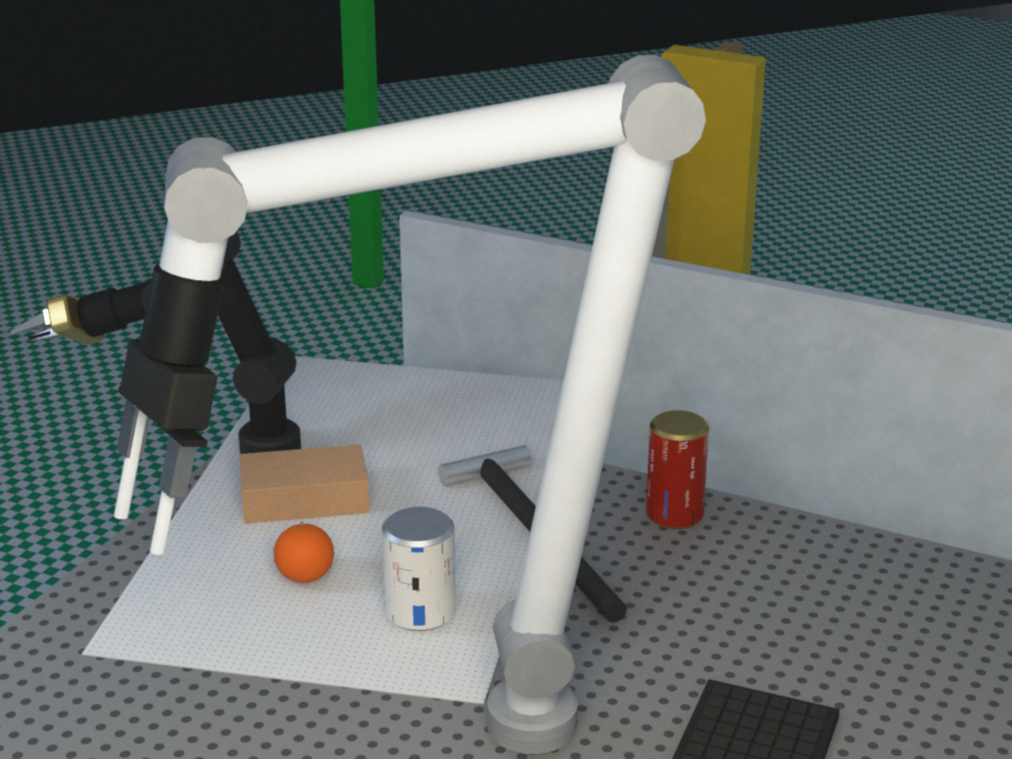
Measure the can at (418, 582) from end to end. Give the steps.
True size ≈ 12.6 cm
Endpoints: (417, 507), (420, 630)
Size in the image = √((420 − 417)² + (630 − 507)²) = 123 px
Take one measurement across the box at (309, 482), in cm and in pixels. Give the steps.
True size ≈ 14.2 cm
Endpoints: (241, 488), (367, 478)
Size in the image = √((367 − 241)² + (488 − 478)²) = 126 px
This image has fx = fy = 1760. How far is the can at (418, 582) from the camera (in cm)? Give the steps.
Distance = focal length × true size / size in the image = 1760 × 12.6 / 123 = 180.3 cm
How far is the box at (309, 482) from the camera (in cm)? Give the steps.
Distance = focal length × true size / size in the image = 1760 × 14.2 / 126 = 198.3 cm
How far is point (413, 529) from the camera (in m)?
1.791
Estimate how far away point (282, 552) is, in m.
1.871
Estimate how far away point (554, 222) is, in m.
4.433
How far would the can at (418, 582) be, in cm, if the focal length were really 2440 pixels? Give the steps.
Distance = focal length × true size / size in the image = 2440 × 12.6 / 123 = 250.0 cm
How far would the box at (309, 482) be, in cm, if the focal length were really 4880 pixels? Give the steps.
Distance = focal length × true size / size in the image = 4880 × 14.2 / 126 = 550.0 cm
